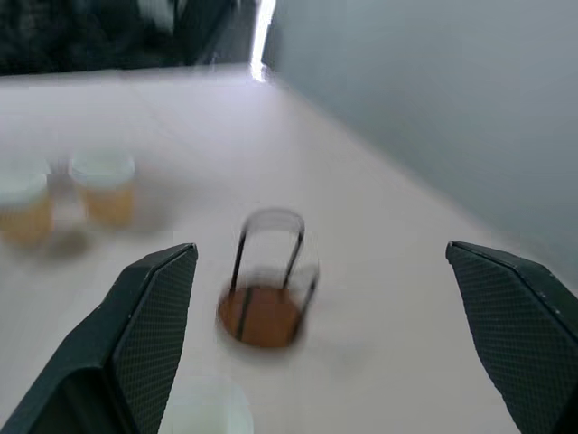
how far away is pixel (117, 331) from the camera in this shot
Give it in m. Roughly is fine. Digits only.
0.06
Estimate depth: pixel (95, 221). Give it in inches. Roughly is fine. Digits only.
18
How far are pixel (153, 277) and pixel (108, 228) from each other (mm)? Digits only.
427
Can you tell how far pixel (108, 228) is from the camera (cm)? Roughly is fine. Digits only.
45
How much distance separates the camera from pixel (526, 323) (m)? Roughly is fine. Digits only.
0.07
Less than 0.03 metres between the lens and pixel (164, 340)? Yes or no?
no
